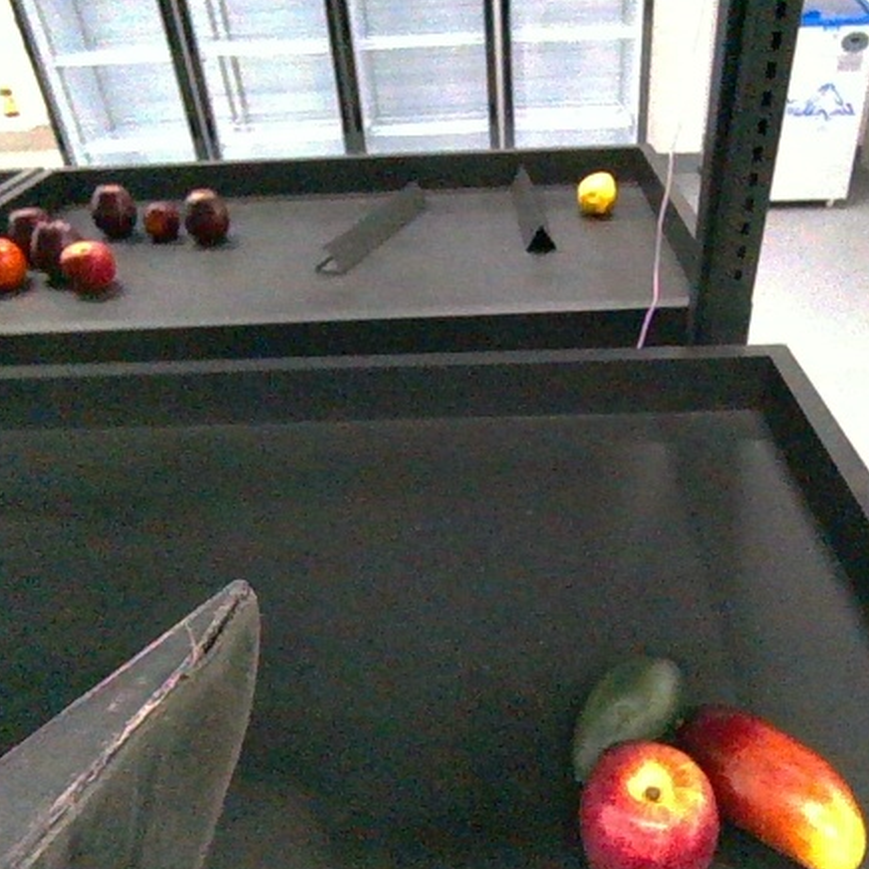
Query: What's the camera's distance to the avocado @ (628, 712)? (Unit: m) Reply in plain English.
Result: Seen from the camera, the avocado @ (628, 712) lies at a depth of 0.510 metres.
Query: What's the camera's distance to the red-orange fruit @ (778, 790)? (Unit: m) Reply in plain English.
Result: Seen from the camera, the red-orange fruit @ (778, 790) lies at a depth of 0.461 metres.
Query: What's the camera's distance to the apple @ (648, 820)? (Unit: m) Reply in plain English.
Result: Seen from the camera, the apple @ (648, 820) lies at a depth of 0.431 metres.
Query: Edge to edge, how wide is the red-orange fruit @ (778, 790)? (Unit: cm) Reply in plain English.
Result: The span of the red-orange fruit @ (778, 790) from edge to edge is 6.1 centimetres.
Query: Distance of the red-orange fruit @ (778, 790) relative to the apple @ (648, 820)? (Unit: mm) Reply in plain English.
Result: A straight line from the apple @ (648, 820) to the red-orange fruit @ (778, 790) would be 86 millimetres long.
